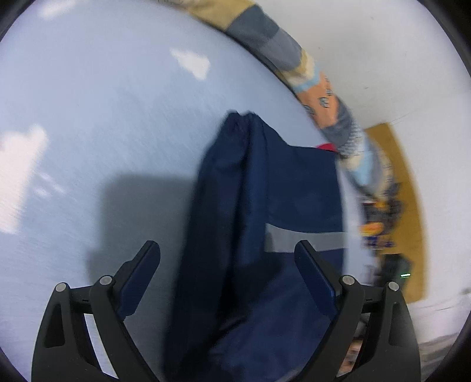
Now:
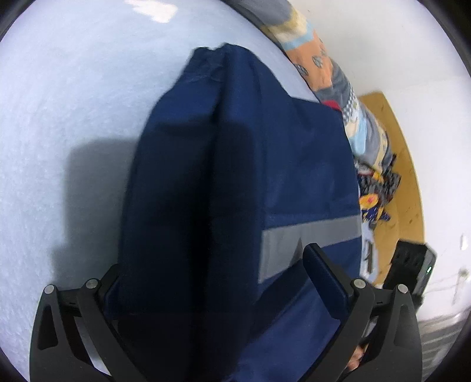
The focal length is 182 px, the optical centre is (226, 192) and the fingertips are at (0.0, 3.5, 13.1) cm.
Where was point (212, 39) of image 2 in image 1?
[238, 90]
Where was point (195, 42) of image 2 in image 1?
[227, 97]
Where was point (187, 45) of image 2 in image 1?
[220, 102]
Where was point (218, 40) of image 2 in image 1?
[242, 93]
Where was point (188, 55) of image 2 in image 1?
[223, 115]
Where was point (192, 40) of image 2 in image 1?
[223, 94]
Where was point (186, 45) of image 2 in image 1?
[219, 100]
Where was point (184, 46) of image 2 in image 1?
[217, 102]
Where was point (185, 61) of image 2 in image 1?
[221, 118]
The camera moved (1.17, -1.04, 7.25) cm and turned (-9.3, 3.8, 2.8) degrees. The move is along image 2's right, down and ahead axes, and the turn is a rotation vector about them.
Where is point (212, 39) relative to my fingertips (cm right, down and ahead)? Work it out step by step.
Same point in image 1: (238, 90)
Lens distortion: too large to triangulate
Depth ≈ 17.8 cm
Right of the camera ≈ -1.9 cm
Down from the camera ≈ -20.5 cm
From the fingertips = (right, down, depth) - fingertips = (-1.9, -20.5, 17.8) - (0.0, 3.5, 13.1) = (-1.9, -24.0, 4.7) cm
If I closed now, would that point be between the fingertips? no
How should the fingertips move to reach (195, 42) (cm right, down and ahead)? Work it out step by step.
Same point in image 1: (227, 97)
Lens distortion: too large to triangulate
Depth ≈ 15.4 cm
Right of the camera ≈ -3.5 cm
Down from the camera ≈ -17.3 cm
From the fingertips = (right, down, depth) - fingertips = (-3.5, -17.3, 15.4) - (0.0, 3.5, 13.1) = (-3.5, -20.8, 2.3) cm
If I closed now, would that point be between the fingertips? no
